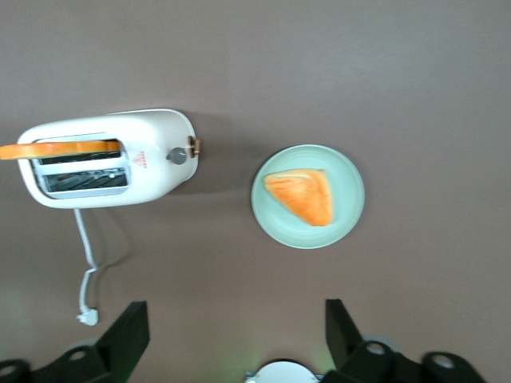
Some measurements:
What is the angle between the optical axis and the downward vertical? 17 degrees
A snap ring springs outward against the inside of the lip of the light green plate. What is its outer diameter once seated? 18.9 centimeters
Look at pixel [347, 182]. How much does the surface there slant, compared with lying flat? 8 degrees
